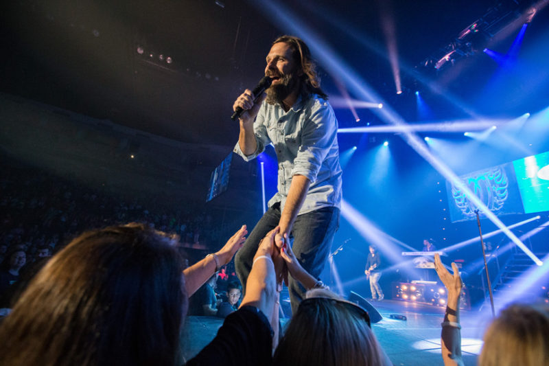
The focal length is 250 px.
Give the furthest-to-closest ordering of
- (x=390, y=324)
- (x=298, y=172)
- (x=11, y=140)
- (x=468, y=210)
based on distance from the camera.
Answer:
1. (x=11, y=140)
2. (x=468, y=210)
3. (x=390, y=324)
4. (x=298, y=172)

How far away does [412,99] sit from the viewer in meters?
9.06

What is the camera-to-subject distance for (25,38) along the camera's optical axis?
27.6 feet

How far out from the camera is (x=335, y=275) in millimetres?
12609

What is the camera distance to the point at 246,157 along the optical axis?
2.12 metres

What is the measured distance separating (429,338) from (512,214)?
9.03 metres

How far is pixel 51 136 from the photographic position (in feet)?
44.7

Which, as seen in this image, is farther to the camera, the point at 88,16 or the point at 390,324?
the point at 88,16

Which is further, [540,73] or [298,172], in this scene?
[540,73]

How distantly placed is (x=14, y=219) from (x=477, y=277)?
18.0m

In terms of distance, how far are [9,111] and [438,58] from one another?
61.2 feet

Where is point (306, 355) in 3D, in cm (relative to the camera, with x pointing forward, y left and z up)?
(75, -10, -51)

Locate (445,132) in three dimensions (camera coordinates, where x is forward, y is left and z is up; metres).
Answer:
(11.01, -7.51, 2.23)

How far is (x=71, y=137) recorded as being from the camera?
550 inches

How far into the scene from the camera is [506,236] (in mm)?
9531

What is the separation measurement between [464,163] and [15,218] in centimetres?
1955

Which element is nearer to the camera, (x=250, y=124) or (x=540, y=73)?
(x=250, y=124)

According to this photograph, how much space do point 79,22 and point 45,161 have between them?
10.0 meters

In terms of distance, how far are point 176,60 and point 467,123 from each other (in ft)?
37.7

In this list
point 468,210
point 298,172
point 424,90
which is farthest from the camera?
point 468,210

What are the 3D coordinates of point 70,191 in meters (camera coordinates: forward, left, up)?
(12.77, 10.38, -0.45)

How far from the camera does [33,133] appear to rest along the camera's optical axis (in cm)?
1323

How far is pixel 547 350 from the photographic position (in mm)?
656
